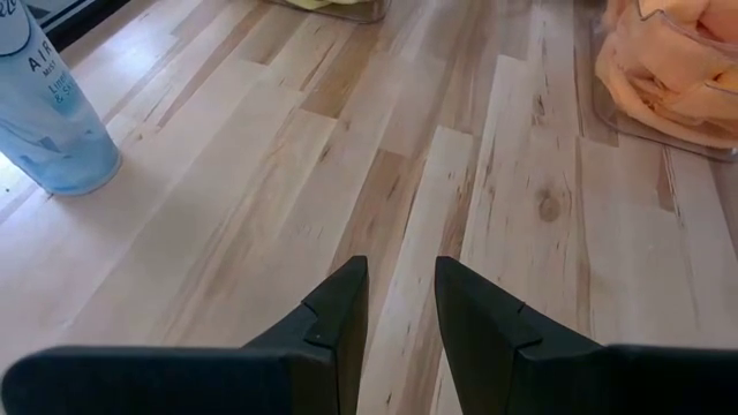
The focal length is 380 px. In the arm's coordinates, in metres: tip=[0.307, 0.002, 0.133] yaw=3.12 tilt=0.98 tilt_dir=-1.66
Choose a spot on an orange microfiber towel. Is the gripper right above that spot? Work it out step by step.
Orange microfiber towel: at (667, 62)
Going straight down, the gripper lands at: (366, 382)
Offset right in the image ≈ 0.262 m
Offset up in the image ≈ 0.255 m
Image right, in the arm's axes = (cos(yaw), sin(yaw)) = (cos(3.12), sin(3.12)) = (-1.000, 0.022)
Image up, in the arm's axes = (-sin(yaw), cos(yaw)) = (-0.022, -1.000)
Move = offset right × image right + offset up × image up = 0.262 × (-1.000, 0.022) + 0.255 × (-0.022, -1.000) = (-0.268, -0.249) m
New position = tip + move = (0.307, 0.002) + (-0.268, -0.249) = (0.039, -0.247) m
Distance to move = √((-0.268)² + (-0.249)²) = 0.366 m
Lined up (within 0.02 m)? 0.366 ≥ 0.02, so no
